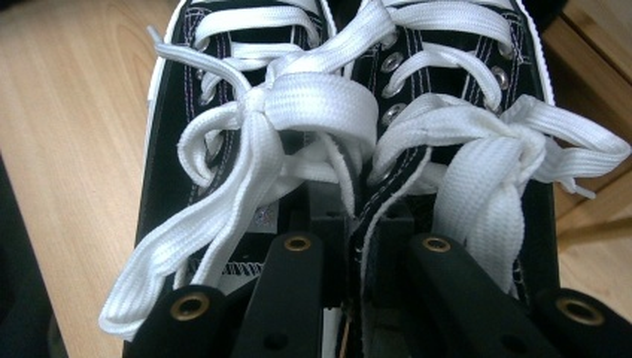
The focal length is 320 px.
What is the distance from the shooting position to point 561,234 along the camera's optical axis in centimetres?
25.2

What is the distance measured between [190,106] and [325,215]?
0.086 metres

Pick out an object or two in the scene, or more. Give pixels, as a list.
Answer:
- laces [312,112]

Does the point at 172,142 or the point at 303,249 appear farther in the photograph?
the point at 172,142

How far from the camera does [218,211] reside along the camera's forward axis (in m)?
0.089

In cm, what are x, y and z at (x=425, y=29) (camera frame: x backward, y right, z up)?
(-12.5, 4.3, 5.9)

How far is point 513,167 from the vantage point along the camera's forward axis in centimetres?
8.4

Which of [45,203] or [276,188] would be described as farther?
[45,203]

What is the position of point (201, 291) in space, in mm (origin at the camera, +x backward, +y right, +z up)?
(-62, -22, -22)

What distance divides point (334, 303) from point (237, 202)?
37 mm

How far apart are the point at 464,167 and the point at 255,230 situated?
67mm

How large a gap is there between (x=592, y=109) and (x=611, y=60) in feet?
0.219

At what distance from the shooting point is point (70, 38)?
0.296 meters

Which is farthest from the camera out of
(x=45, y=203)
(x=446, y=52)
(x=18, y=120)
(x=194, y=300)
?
(x=18, y=120)

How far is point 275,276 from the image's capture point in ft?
0.209

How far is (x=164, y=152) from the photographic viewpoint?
0.129 meters

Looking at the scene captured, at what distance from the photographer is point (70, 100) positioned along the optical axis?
276 millimetres

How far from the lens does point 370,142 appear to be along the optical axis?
0.090 meters
